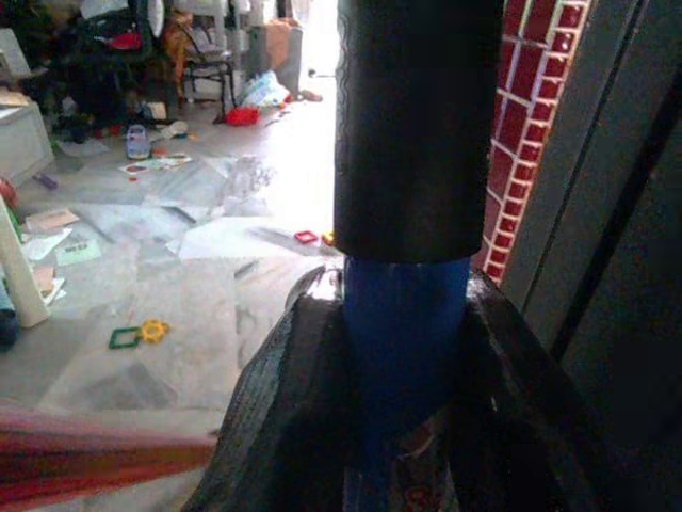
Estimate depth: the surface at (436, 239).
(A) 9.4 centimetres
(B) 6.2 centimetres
(B)

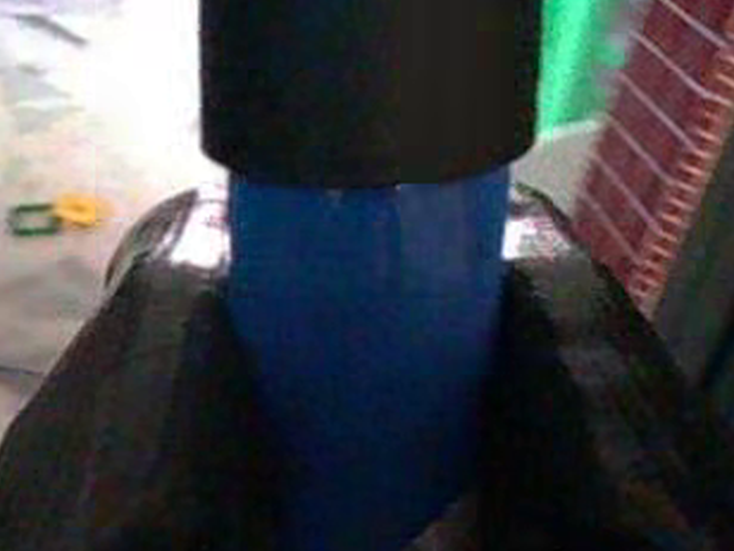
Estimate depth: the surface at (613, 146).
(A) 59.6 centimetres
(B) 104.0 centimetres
(B)

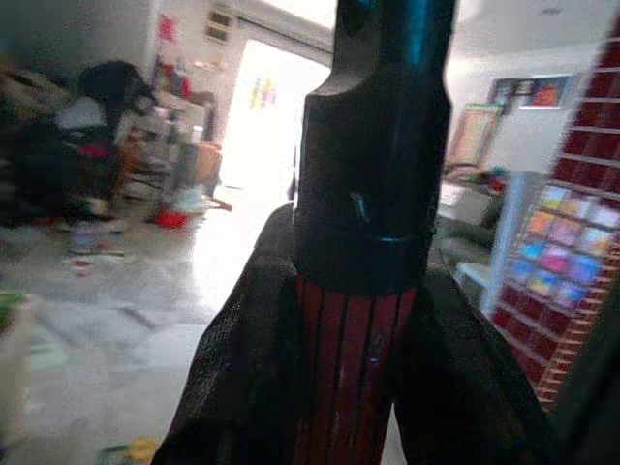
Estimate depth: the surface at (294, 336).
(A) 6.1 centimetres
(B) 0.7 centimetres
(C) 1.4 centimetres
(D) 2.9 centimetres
(A)

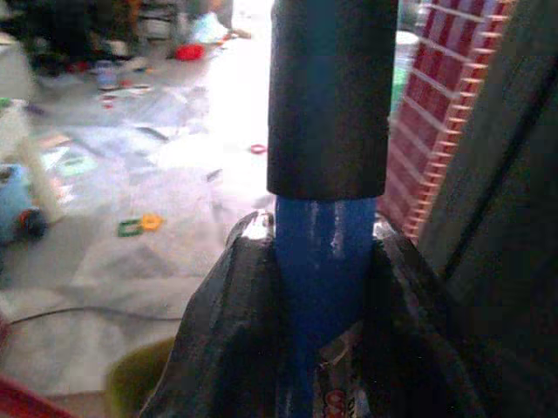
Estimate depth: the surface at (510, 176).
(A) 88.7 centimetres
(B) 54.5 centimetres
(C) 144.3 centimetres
(B)

